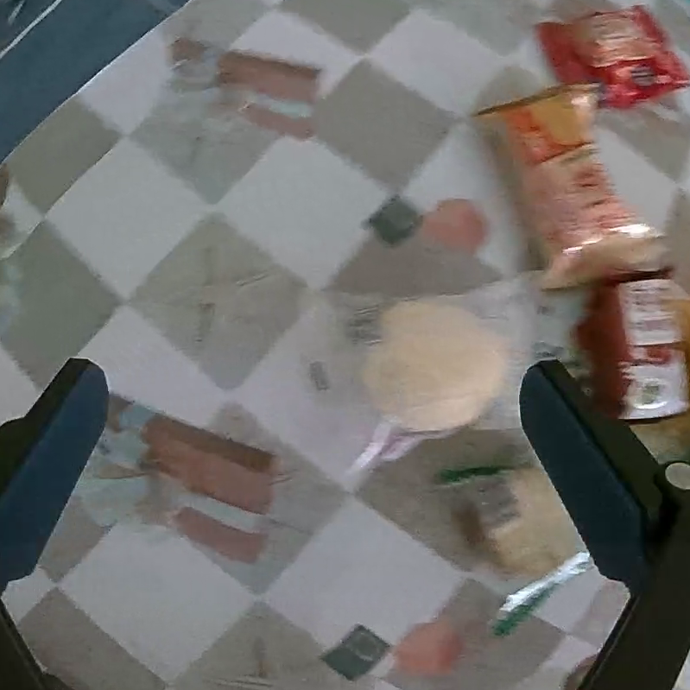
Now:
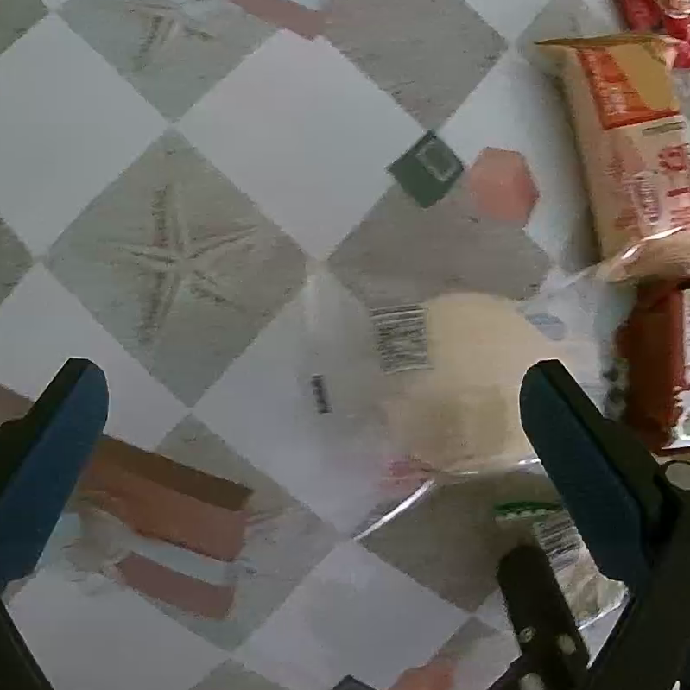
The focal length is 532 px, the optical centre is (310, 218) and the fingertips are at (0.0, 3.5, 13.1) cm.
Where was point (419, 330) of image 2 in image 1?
[389, 329]
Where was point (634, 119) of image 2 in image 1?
[552, 155]
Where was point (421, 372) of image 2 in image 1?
[394, 359]
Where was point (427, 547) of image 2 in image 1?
[417, 504]
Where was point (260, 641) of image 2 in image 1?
[284, 584]
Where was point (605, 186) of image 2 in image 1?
[535, 212]
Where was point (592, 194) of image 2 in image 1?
[529, 220]
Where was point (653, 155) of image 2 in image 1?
[567, 179]
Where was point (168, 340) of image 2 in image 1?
[215, 349]
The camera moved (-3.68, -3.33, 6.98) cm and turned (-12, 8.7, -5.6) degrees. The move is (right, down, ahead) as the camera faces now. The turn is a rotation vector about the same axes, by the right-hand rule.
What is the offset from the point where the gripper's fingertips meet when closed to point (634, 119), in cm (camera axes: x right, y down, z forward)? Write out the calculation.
Same point in image 1: (552, 155)
Lens distortion: too large to triangulate
Estimated depth ≈ 16.8 cm
Right of the camera ≈ 12.0 cm
Down from the camera ≈ -3.6 cm
Offset = (right, down, depth) - fingertips = (12.0, -3.6, 16.8) - (0.0, 3.5, 13.1) = (12.0, -7.1, 3.7) cm
Between the fingers? no
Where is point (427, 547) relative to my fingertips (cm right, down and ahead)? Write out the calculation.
Same point in image 1: (417, 504)
Lens distortion: too large to triangulate
Estimated depth ≈ 15.5 cm
Right of the camera ≈ 4.0 cm
Down from the camera ≈ 11.4 cm
Offset = (right, down, depth) - fingertips = (4.0, 11.4, 15.5) - (0.0, 3.5, 13.1) = (4.0, 7.9, 2.4) cm
Between the fingers? no
